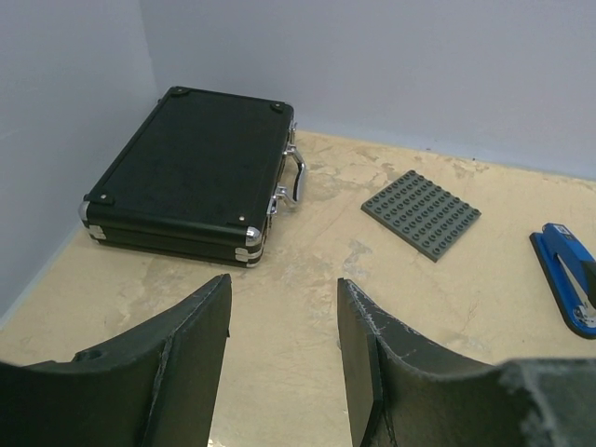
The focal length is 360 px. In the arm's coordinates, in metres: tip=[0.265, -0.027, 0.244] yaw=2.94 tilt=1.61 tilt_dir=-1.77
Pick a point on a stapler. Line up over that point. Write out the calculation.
Stapler: pixel (568, 264)
Going straight down, the gripper lands at: (272, 438)
Error right in the picture ≈ 0.351 m
Error up in the picture ≈ 0.181 m
Picture right, in the arm's axes = (cos(yaw), sin(yaw)) = (cos(2.94), sin(2.94)) = (-0.980, 0.200)
Picture up, in the arm's axes = (-sin(yaw), cos(yaw)) = (-0.200, -0.980)
Move = error right * picture right + error up * picture up = 0.351 * (-0.980, 0.200) + 0.181 * (-0.200, -0.980) = (-0.380, -0.107) m
Target = tip + move = (0.265, -0.027) + (-0.380, -0.107) = (-0.115, -0.134) m
Length of the move = sqrt((-0.380)^2 + (-0.107)^2) = 0.395 m
Already lined up (within 0.02 m)? 0.395 >= 0.02, so no
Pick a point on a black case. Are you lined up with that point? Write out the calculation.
Black case: pixel (191, 190)
Going straight down, the gripper lands at: (272, 438)
Error right in the picture ≈ -0.109 m
Error up in the picture ≈ 0.242 m
Picture right, in the arm's axes = (cos(yaw), sin(yaw)) = (cos(2.94), sin(2.94)) = (-0.980, 0.200)
Picture up, in the arm's axes = (-sin(yaw), cos(yaw)) = (-0.200, -0.980)
Move = error right * picture right + error up * picture up = -0.109 * (-0.980, 0.200) + 0.242 * (-0.200, -0.980) = (0.058, -0.259) m
Target = tip + move = (0.265, -0.027) + (0.058, -0.259) = (0.323, -0.286) m
Length of the move = sqrt(0.058^2 + (-0.259)^2) = 0.265 m
Lined up (within 0.02 m)? 0.265 >= 0.02, so no
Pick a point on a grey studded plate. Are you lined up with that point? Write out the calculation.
Grey studded plate: pixel (429, 218)
Going straight down, the gripper lands at: (272, 438)
Error right in the picture ≈ 0.207 m
Error up in the picture ≈ 0.275 m
Picture right, in the arm's axes = (cos(yaw), sin(yaw)) = (cos(2.94), sin(2.94)) = (-0.980, 0.200)
Picture up, in the arm's axes = (-sin(yaw), cos(yaw)) = (-0.200, -0.980)
Move = error right * picture right + error up * picture up = 0.207 * (-0.980, 0.200) + 0.275 * (-0.200, -0.980) = (-0.258, -0.228) m
Target = tip + move = (0.265, -0.027) + (-0.258, -0.228) = (0.007, -0.255) m
Length of the move = sqrt((-0.258)^2 + (-0.228)^2) = 0.344 m
Lined up (within 0.02 m)? 0.344 >= 0.02, so no
